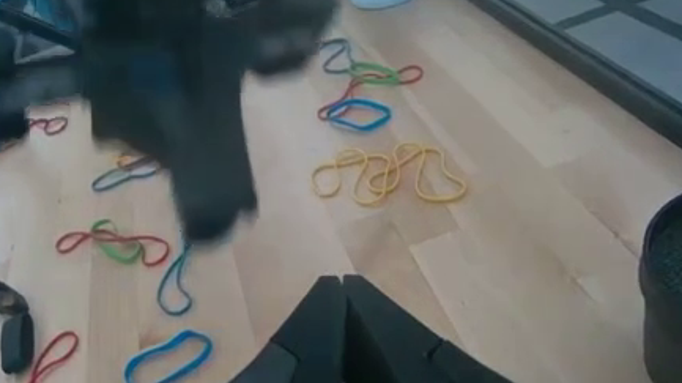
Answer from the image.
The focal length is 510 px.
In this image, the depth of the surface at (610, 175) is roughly 17.8 inches.
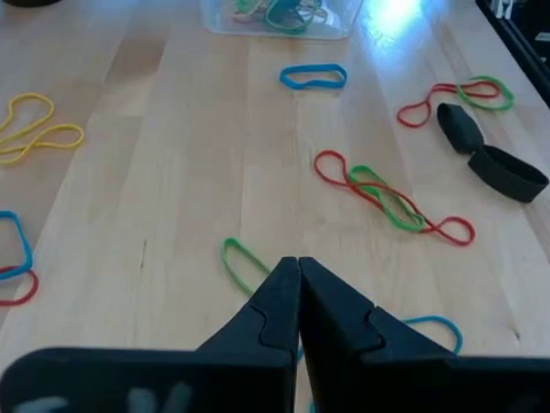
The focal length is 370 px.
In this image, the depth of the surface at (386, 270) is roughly 10.6 inches.
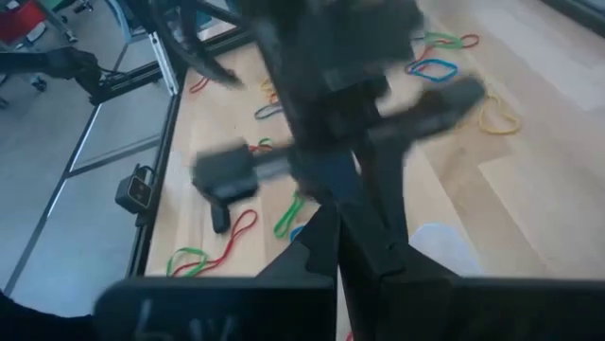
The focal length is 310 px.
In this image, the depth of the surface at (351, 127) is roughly 6.9 inches.
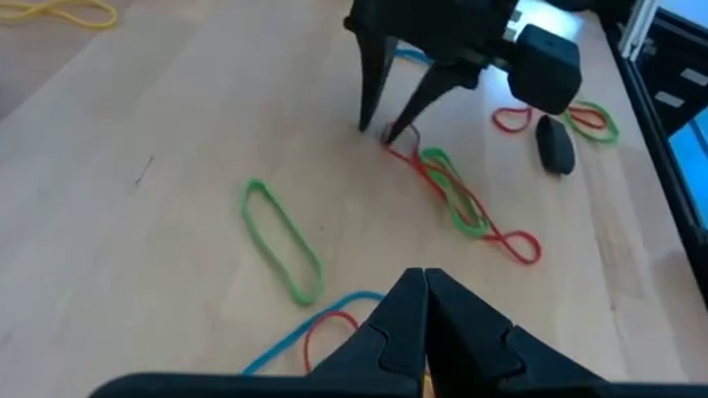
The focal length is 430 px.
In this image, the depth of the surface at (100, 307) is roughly 7.5 inches.
